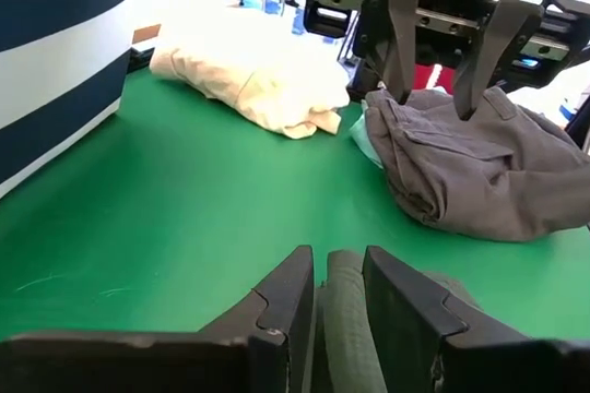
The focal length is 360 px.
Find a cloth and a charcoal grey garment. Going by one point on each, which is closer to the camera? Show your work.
Cloth: pixel (256, 67), depth ~ 49.7 cm
Charcoal grey garment: pixel (494, 179), depth ~ 40.8 cm
Depths: 40.8 < 49.7
Answer: charcoal grey garment
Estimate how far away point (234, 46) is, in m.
0.513
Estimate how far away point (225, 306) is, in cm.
27.7
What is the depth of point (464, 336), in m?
0.056
